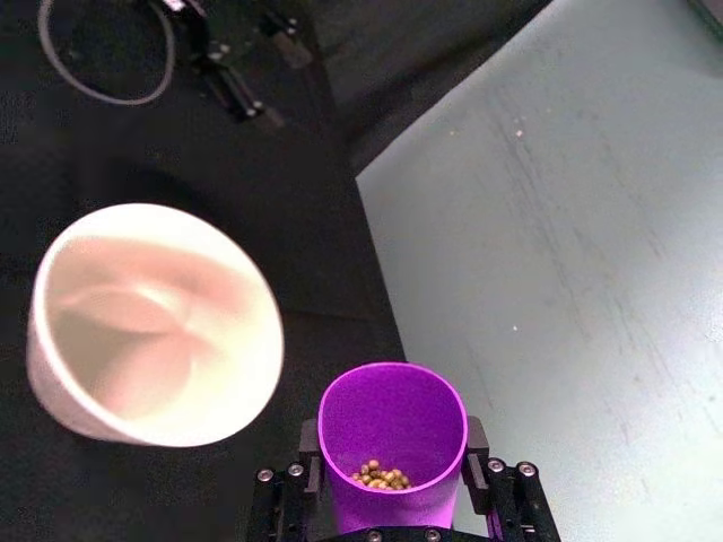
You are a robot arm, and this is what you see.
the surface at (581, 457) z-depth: 63.9 centimetres
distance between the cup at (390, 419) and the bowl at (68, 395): 13.3 centimetres
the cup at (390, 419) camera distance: 17.1 centimetres
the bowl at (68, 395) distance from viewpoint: 18.3 centimetres
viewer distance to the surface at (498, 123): 81.4 centimetres
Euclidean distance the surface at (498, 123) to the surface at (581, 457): 57.4 centimetres
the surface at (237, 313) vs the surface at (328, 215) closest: the surface at (237, 313)
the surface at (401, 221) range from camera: 91.8 centimetres
